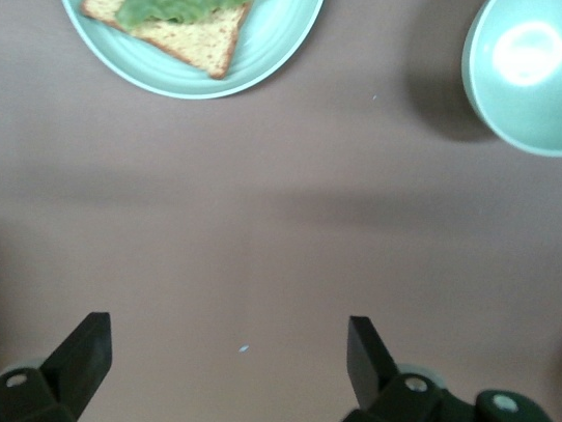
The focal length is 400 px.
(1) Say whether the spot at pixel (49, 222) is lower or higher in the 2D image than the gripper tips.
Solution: In the 2D image, the spot at pixel (49, 222) appears higher than the gripper tips.
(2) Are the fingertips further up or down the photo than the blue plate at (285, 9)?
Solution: The fingertips are further down in the photo.
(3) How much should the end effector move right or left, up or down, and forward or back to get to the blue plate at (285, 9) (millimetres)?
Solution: Looks like 33 millimetres to the right, 181 millimetres up and 152 millimetres forward.
